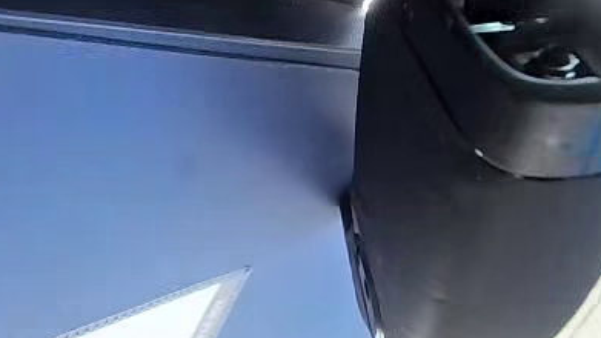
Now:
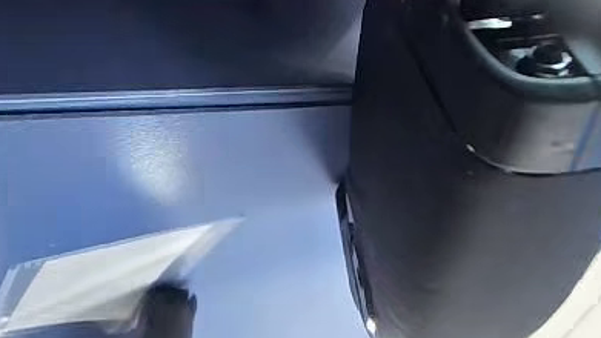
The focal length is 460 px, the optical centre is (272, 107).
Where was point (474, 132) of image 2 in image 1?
on the gripper
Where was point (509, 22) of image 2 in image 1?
on the gripper
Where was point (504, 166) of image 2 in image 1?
on the gripper
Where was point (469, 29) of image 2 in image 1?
on the gripper
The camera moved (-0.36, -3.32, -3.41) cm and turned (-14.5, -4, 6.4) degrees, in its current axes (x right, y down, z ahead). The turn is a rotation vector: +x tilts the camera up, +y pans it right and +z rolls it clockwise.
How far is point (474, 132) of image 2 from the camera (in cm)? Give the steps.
Match in image 1: it moves with the camera, so can't triangulate
Depth by eye: about 4.3 cm
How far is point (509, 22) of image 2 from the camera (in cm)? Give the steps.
Match in image 1: it moves with the camera, so can't triangulate
Depth by eye: about 4.4 cm
